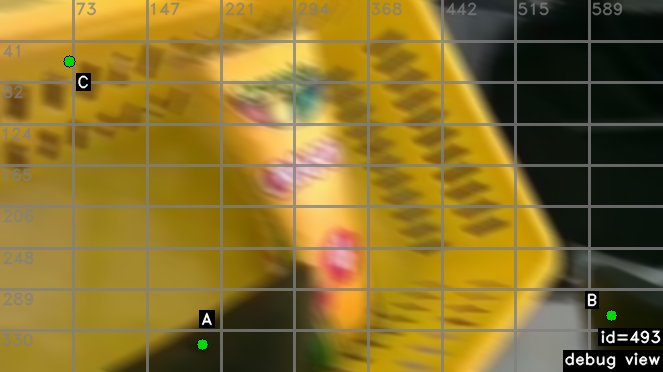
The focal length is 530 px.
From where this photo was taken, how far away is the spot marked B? 88 mm.
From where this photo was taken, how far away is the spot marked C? 121 mm.
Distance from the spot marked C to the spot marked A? 78 mm.
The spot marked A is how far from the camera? 72 mm.
